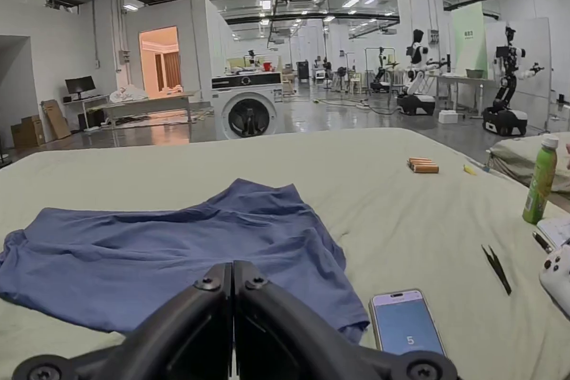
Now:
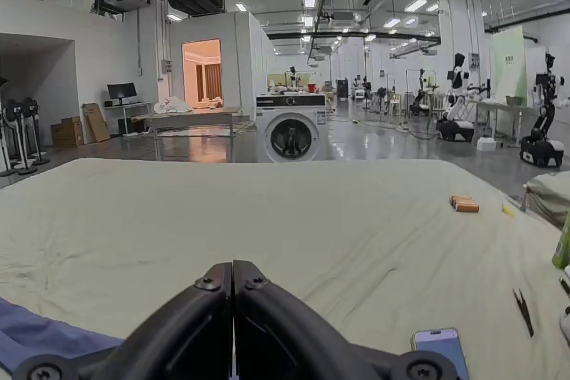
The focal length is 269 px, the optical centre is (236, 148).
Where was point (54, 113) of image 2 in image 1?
[13, 113]
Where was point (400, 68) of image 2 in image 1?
[360, 47]
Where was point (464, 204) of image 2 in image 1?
[423, 166]
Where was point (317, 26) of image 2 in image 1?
[276, 9]
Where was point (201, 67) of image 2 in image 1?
[160, 56]
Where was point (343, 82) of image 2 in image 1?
[304, 64]
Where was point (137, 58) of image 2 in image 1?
[93, 51]
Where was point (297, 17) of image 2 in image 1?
[255, 1]
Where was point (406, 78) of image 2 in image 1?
[366, 57]
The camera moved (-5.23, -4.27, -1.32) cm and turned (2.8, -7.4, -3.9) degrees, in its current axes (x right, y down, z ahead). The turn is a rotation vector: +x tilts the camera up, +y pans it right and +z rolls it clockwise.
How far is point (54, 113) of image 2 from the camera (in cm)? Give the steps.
Same point in image 1: (13, 113)
Lens distortion: too large to triangulate
Depth by eye ~ 546.1 cm
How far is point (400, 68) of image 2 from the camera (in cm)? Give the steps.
Same point in image 1: (360, 47)
Lens distortion: too large to triangulate
Depth by eye ~ 730.9 cm
